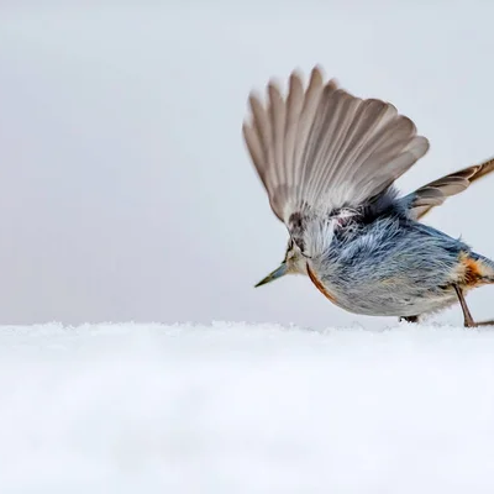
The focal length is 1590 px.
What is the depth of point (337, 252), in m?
0.64
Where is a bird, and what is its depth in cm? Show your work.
Pixel: (363, 203)
Edge pixels: (257, 92), (479, 324)
Size in pixels = √((479 - 257)² + (324 - 92)²) = 321 px
Physical size ≈ 13.0 cm
Depth = focal length × physical size / size in pixels = 1590 × 13.0 / 321 = 64.4 cm
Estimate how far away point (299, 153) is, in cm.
63.4
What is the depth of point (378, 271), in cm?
64.1
